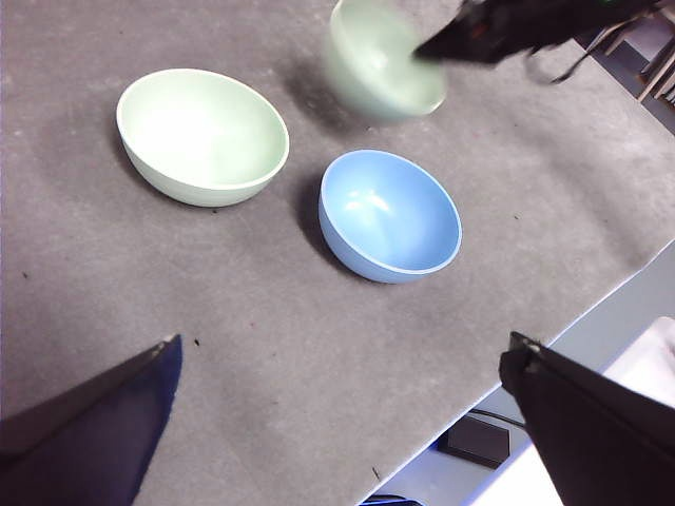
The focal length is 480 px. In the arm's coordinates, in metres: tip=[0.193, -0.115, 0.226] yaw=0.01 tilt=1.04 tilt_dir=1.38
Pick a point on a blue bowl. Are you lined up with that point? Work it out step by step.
Blue bowl: pixel (391, 214)
Spot straight below the gripper: (229, 500)
Offset right in the image ≈ 0.124 m
Offset up in the image ≈ 0.267 m
Image right, in the arm's axes = (cos(yaw), sin(yaw)) = (cos(0.01), sin(0.01)) = (1.000, 0.010)
Image up, in the arm's axes = (-sin(yaw), cos(yaw)) = (-0.010, 1.000)
Move = offset right × image right + offset up × image up = 0.124 × (1.000, 0.010) + 0.267 × (-0.010, 1.000) = (0.121, 0.268) m
Goal = tip + move = (0.193, -0.115) + (0.121, 0.268) = (0.314, 0.153) m
Distance to move = √(0.121² + 0.268²) = 0.294 m
Lined up (within 0.02 m)? 0.294 ≥ 0.02, so no
